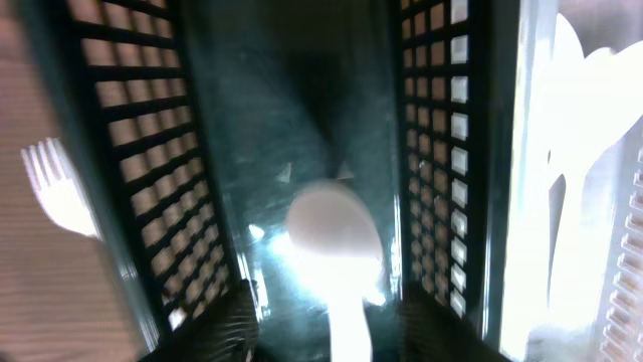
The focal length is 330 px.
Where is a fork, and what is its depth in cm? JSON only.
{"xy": [58, 191], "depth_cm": 17.9}
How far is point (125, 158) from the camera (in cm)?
10.6
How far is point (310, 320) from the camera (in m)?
0.207
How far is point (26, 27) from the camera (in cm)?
8.2
